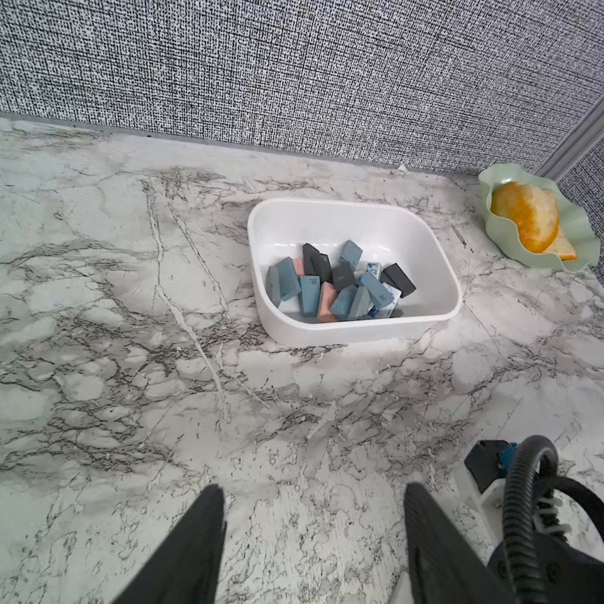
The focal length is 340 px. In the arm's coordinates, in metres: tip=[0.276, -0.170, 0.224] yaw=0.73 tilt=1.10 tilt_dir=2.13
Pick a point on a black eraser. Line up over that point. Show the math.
Black eraser: pixel (393, 275)
Where the gripper would land: (224, 535)
Gap right in the picture ≈ 0.183 m
Gap up in the picture ≈ 0.272 m
Picture right, in the arm's axes = (cos(yaw), sin(yaw)) = (cos(0.73), sin(0.73)) = (0.745, 0.667)
Picture up, in the arm's axes = (-sin(yaw), cos(yaw)) = (-0.667, 0.745)
Move = gap right × picture right + gap up × picture up = 0.183 × (0.745, 0.667) + 0.272 × (-0.667, 0.745) = (-0.045, 0.325) m
Target = tip + move = (0.276, -0.170) + (-0.045, 0.325) = (0.231, 0.155) m
Distance to move = √((-0.045)² + 0.325²) = 0.328 m
Lined up before moving (within 0.02 m)? 0.328 ≥ 0.02, so no
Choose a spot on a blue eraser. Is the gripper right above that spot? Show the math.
Blue eraser: pixel (286, 267)
Where the gripper would land: (224, 535)
Gap right in the picture ≈ 0.035 m
Gap up in the picture ≈ 0.240 m
Picture right, in the arm's axes = (cos(yaw), sin(yaw)) = (cos(0.73), sin(0.73)) = (0.745, 0.667)
Picture up, in the arm's axes = (-sin(yaw), cos(yaw)) = (-0.667, 0.745)
Move = gap right × picture right + gap up × picture up = 0.035 × (0.745, 0.667) + 0.240 × (-0.667, 0.745) = (-0.134, 0.202) m
Target = tip + move = (0.276, -0.170) + (-0.134, 0.202) = (0.142, 0.032) m
Distance to move = √((-0.134)² + 0.202²) = 0.242 m
Lined up (within 0.02 m)? 0.242 ≥ 0.02, so no
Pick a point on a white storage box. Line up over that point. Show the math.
White storage box: pixel (393, 235)
Where the gripper would land: (224, 535)
Gap right in the picture ≈ 0.180 m
Gap up in the picture ≈ 0.322 m
Picture right, in the arm's axes = (cos(yaw), sin(yaw)) = (cos(0.73), sin(0.73)) = (0.745, 0.667)
Picture up, in the arm's axes = (-sin(yaw), cos(yaw)) = (-0.667, 0.745)
Move = gap right × picture right + gap up × picture up = 0.180 × (0.745, 0.667) + 0.322 × (-0.667, 0.745) = (-0.081, 0.360) m
Target = tip + move = (0.276, -0.170) + (-0.081, 0.360) = (0.195, 0.190) m
Distance to move = √((-0.081)² + 0.360²) = 0.369 m
Lined up before moving (within 0.02 m)? 0.369 ≥ 0.02, so no
